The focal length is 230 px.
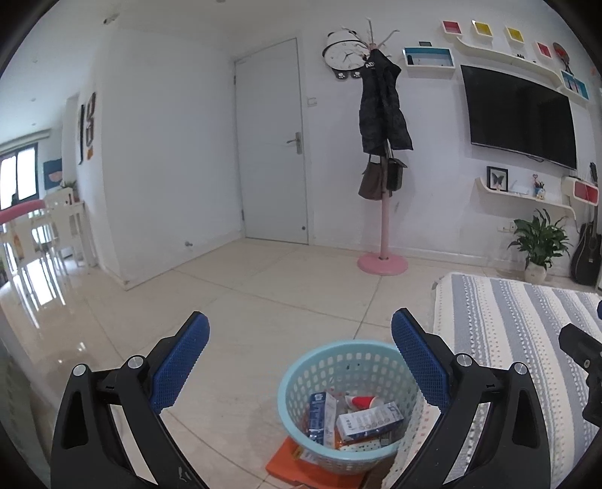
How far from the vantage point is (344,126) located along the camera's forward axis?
5.316 feet

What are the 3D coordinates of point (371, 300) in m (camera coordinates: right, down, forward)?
(0.377, 0.275, 1.189)

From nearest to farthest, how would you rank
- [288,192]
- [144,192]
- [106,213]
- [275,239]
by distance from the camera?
[106,213] → [144,192] → [288,192] → [275,239]

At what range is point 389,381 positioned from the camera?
41.7 centimetres

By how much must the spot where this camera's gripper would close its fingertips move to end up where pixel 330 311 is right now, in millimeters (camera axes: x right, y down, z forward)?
(146, 277, 1001)

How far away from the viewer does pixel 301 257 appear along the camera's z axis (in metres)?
1.845

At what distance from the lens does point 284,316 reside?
1.109 m

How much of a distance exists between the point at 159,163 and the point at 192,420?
1752 mm

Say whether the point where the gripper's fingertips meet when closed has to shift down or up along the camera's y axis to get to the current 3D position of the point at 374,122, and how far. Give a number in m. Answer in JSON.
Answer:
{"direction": "up", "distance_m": 0.748}

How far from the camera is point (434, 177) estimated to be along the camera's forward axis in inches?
56.09

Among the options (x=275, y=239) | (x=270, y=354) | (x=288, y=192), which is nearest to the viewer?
(x=270, y=354)

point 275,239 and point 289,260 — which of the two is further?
point 275,239

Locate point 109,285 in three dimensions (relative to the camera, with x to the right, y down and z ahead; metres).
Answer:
(-1.605, 0.303, 1.432)

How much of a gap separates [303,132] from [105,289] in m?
2.120

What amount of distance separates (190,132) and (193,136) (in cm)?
4.8

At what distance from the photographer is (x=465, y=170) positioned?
1.287m

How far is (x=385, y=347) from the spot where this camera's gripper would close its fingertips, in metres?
0.377

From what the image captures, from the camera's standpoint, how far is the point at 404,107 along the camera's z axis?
4.417ft

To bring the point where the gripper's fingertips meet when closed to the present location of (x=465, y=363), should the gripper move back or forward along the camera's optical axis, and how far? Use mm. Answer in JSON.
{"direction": "back", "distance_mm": 66}

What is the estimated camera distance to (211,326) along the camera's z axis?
1.040 metres

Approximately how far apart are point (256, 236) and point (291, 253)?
64.2 cm

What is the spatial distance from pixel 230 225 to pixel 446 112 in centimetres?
219.9

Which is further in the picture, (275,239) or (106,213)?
(275,239)

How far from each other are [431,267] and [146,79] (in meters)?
2.662

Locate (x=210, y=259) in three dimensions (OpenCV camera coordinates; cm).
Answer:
(-79.2, 8.9, 191.6)

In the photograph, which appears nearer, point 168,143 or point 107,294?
point 107,294

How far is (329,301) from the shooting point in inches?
48.13
